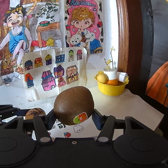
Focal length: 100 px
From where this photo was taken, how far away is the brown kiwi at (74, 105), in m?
0.114 meters.
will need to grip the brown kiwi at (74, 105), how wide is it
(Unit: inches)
2.1 inches.
